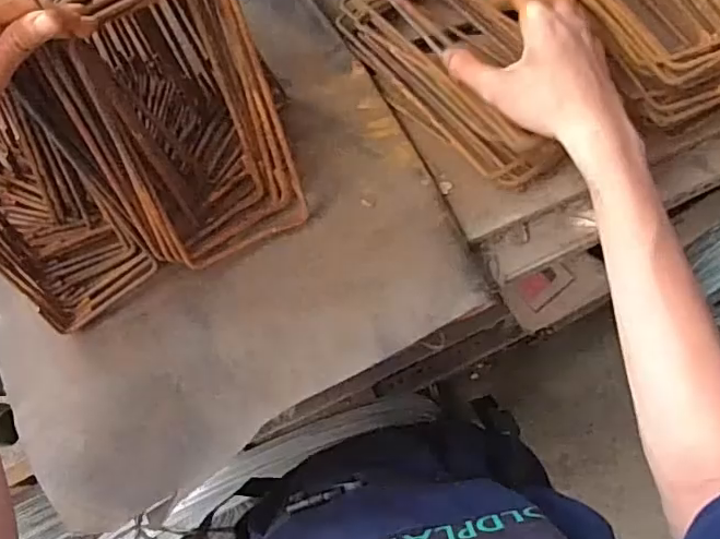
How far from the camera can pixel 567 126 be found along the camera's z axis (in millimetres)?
383

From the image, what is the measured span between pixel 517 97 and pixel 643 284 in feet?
0.447

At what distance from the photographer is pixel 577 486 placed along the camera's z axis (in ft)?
4.524

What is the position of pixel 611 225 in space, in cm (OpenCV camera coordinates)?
(15.1, -2.9, 38.4)

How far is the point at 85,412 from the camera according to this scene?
1.515 feet

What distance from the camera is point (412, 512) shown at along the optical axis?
37.6 cm

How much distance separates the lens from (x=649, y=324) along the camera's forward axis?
37.4 centimetres

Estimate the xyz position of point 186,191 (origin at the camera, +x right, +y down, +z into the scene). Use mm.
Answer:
(-126, -59, 482)

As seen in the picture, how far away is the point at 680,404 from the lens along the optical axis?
362 mm

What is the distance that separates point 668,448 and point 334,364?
0.229 meters

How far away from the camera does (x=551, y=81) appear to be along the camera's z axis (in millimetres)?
392

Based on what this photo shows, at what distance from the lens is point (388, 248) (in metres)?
0.476

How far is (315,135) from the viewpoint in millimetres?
523

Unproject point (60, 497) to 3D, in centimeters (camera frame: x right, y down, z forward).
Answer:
(-22.6, 17.1, 45.3)
